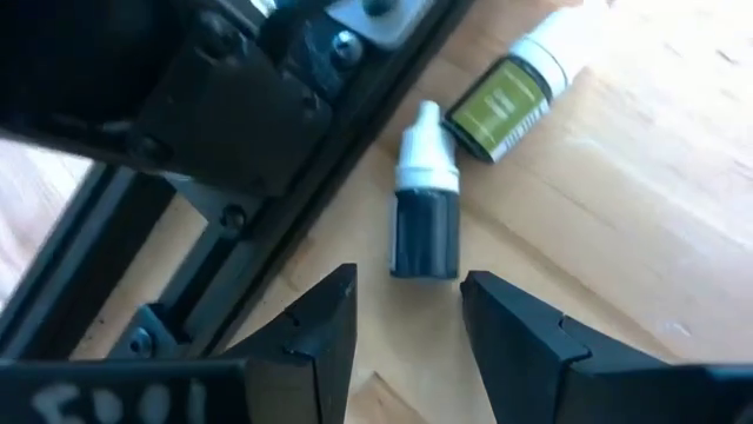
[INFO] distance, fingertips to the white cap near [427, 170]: 3.3 cm
